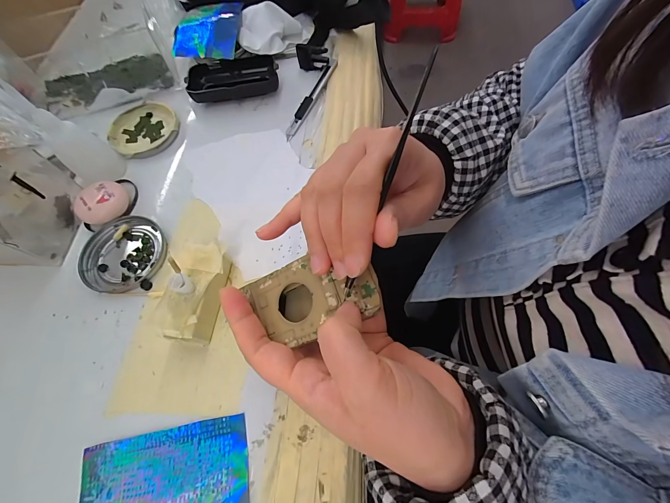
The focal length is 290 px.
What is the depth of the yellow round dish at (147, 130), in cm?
35.6
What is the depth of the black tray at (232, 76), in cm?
37.0
